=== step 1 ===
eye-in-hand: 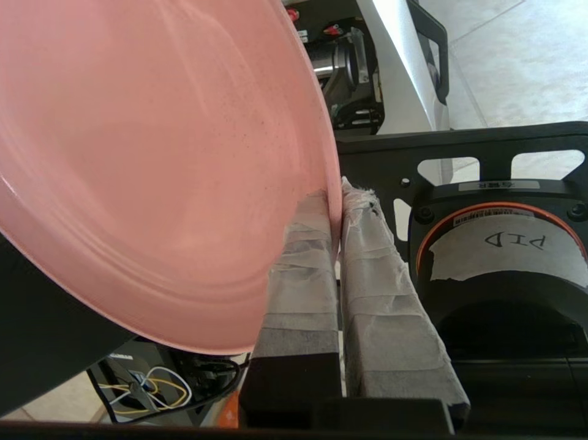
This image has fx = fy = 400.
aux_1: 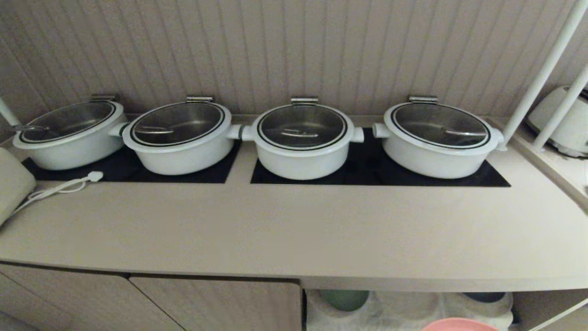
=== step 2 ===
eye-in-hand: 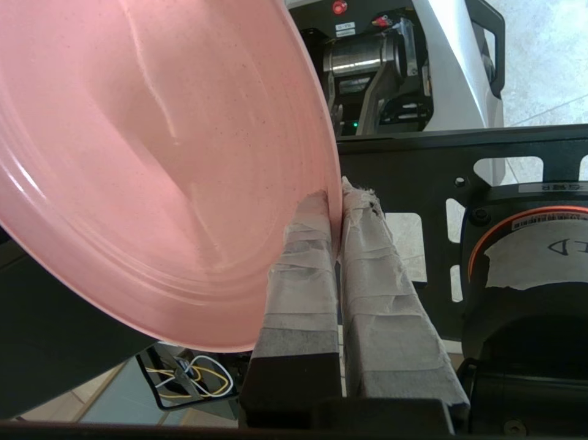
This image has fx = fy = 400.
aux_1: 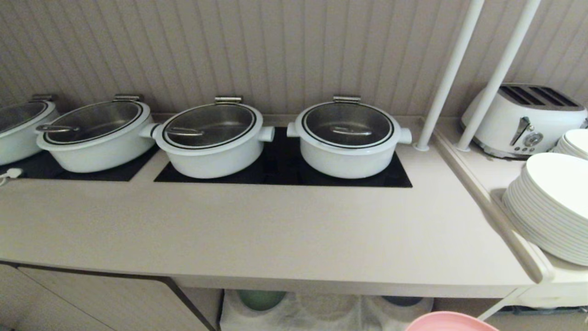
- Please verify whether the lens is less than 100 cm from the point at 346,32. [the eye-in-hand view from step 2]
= yes
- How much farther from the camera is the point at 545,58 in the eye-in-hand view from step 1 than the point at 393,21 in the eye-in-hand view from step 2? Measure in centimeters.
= 12.4
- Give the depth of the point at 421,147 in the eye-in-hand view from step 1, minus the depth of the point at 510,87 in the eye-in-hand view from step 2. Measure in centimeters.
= -69.8
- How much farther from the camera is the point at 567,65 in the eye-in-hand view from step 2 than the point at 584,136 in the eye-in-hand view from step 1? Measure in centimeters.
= 66.4
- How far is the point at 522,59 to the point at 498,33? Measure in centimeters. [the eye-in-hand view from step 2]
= 24.3
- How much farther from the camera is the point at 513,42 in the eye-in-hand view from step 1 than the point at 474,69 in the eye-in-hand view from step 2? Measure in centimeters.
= 14.6
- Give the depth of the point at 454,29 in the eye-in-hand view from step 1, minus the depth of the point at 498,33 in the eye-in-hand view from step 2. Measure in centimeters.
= 20.4
